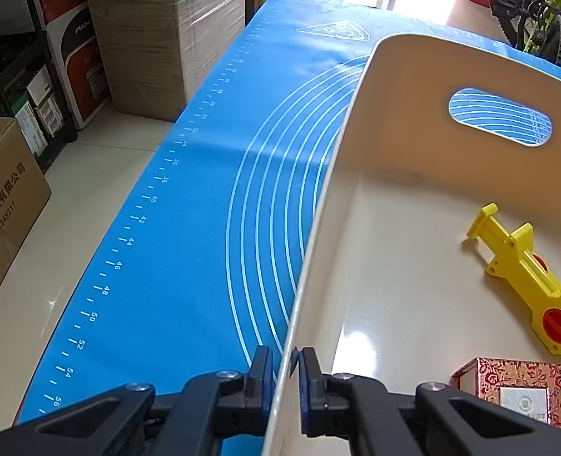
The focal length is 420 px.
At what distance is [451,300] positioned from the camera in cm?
24.8

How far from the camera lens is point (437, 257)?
10.52 inches

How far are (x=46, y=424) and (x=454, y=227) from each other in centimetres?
28.0

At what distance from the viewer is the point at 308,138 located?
1.097 ft

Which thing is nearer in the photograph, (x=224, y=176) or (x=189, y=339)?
(x=189, y=339)

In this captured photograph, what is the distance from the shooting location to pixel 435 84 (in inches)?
9.85

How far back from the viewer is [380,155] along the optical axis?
0.961 ft

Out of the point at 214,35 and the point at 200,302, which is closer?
the point at 200,302

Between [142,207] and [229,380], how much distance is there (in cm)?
20.7

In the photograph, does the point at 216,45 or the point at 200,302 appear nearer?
the point at 200,302

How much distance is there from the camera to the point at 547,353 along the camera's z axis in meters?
0.225

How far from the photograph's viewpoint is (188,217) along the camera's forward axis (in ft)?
0.920

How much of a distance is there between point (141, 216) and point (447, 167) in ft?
0.739

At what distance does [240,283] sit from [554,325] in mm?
203

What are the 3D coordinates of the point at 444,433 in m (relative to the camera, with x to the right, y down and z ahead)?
(0.032, 0.040, 0.069)

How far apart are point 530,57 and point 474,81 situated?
1.165 ft

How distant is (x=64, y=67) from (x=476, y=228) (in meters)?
0.966

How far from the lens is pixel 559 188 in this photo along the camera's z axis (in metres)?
0.264

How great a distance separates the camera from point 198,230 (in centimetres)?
27.5

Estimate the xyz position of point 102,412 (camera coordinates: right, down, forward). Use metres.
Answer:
(-0.037, 0.037, 0.074)

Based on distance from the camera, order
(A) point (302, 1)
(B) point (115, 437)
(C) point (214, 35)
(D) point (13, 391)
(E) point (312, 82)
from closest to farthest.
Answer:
1. (B) point (115, 437)
2. (E) point (312, 82)
3. (A) point (302, 1)
4. (D) point (13, 391)
5. (C) point (214, 35)

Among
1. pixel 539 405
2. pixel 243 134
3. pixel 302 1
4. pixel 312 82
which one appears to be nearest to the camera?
pixel 539 405

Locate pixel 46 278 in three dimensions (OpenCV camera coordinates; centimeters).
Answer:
(-47.5, 9.5, 74.1)
